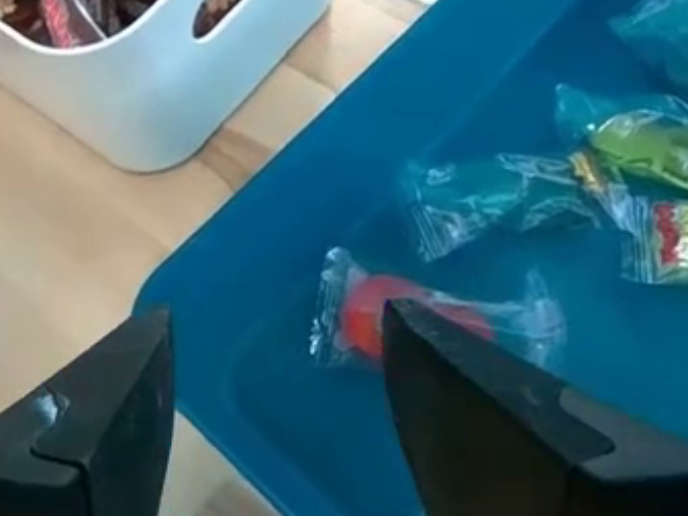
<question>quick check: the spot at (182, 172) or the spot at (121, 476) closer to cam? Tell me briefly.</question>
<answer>Going with the spot at (121, 476).</answer>
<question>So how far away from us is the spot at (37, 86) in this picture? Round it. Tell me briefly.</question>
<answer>Its depth is about 21 cm.</answer>
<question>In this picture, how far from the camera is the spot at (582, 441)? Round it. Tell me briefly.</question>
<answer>The camera is 7 cm from the spot at (582, 441).</answer>
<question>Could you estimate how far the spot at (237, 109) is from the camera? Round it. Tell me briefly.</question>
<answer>I'd say 26 cm.</answer>
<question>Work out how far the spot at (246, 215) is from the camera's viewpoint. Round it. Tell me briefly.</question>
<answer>17 cm.</answer>
